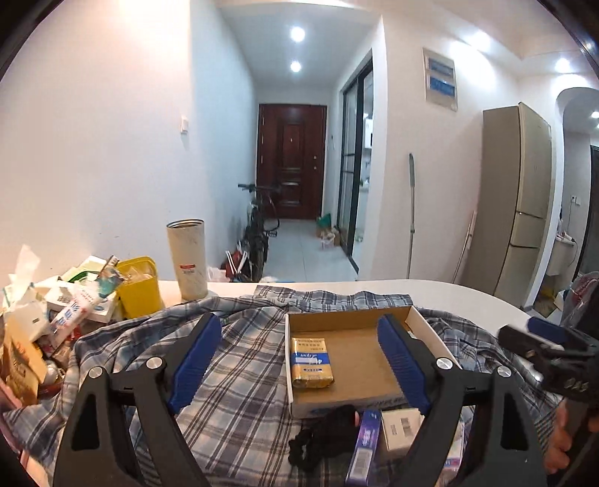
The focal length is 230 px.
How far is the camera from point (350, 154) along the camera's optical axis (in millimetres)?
2609

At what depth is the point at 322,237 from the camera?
3193 mm

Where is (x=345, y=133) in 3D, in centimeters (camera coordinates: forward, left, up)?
(281.7, -62.0, 148.2)

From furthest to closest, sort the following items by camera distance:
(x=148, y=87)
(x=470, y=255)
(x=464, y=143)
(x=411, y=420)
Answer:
(x=470, y=255) > (x=464, y=143) > (x=148, y=87) > (x=411, y=420)

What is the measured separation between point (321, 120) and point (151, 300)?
13.533ft

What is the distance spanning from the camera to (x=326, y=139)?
151.10 inches

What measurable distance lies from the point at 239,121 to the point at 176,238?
2451 millimetres

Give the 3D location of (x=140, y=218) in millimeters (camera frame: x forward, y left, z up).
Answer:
(804, 666, 114)

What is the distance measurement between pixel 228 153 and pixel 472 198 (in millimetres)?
2279

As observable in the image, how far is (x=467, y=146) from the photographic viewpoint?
4.499 ft

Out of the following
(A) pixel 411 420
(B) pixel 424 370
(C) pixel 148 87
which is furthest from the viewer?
(C) pixel 148 87

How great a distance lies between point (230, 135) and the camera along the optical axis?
6.919ft

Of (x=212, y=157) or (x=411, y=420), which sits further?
(x=212, y=157)

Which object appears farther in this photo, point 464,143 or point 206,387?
point 464,143

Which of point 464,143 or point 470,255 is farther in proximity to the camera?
point 470,255

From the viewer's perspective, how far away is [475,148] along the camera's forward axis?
1.370 m

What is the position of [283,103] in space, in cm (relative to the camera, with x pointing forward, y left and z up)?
(359.9, 29.1, 250.9)

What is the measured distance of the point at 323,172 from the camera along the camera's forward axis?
13.299 feet

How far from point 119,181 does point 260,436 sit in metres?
0.871

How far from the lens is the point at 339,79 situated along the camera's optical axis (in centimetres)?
266.5

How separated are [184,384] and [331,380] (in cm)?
25.0

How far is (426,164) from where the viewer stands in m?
1.424

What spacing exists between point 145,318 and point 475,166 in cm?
216.8
